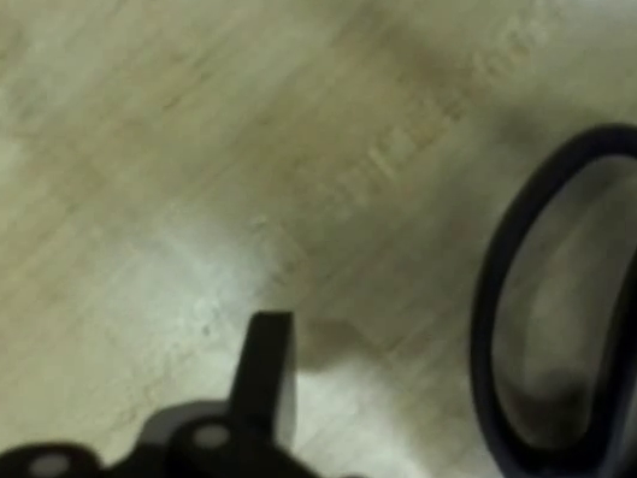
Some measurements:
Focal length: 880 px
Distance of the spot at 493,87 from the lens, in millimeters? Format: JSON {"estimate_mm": 157}
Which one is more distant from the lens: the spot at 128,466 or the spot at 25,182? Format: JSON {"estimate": "spot at 25,182"}
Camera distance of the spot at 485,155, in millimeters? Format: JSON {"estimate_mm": 159}
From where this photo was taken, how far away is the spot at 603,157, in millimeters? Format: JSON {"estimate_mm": 152}
